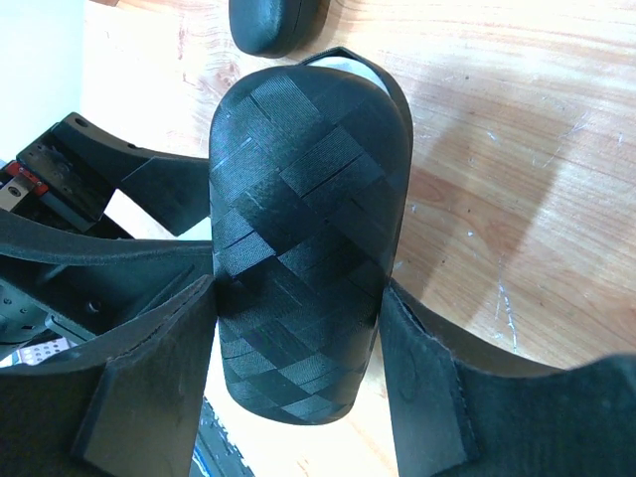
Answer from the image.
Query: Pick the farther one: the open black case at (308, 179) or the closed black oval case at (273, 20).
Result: The closed black oval case
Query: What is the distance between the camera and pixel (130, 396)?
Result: Approx. 0.075m
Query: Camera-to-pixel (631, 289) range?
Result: Approx. 0.126m
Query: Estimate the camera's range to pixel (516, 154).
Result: Approx. 0.148m
